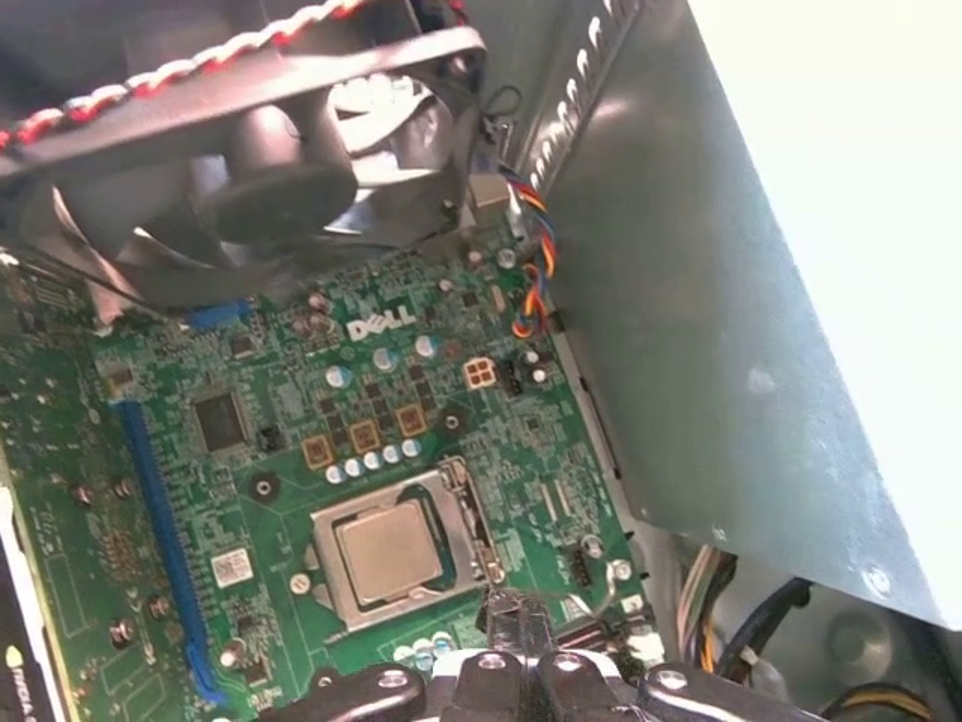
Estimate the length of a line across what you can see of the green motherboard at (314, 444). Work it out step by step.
True size ≈ 18.3 cm
Endpoints: (19, 522), (567, 379)
Size in the image = sqrt((567 - 19)^2 + (522 - 379)^2) = 566 px
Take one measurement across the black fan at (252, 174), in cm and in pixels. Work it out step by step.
True size ≈ 9.3 cm
Endpoints: (19, 240), (477, 111)
Size in the image = sqrt((477 - 19)^2 + (240 - 111)^2) = 476 px
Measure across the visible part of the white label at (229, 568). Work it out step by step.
True size ≈ 1.4 cm
Endpoints: (213, 574), (249, 562)
Size in the image = sqrt((249 - 213)^2 + (574 - 562)^2) = 38 px
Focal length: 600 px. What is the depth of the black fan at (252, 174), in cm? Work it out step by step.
Distance from the camera = focal length * true size / size in the image = 600 * 9.3 / 476 = 11.7 cm
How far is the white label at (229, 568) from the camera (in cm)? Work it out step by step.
Distance from the camera = focal length * true size / size in the image = 600 * 1.4 / 38 = 22.1 cm
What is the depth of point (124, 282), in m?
0.149
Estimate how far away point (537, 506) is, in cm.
23.6
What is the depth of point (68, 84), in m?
0.101
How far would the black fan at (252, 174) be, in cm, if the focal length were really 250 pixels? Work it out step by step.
Distance from the camera = focal length * true size / size in the image = 250 * 9.3 / 476 = 4.9 cm
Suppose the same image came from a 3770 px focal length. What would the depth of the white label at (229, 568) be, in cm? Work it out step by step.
Distance from the camera = focal length * true size / size in the image = 3770 * 1.4 / 38 = 138.9 cm
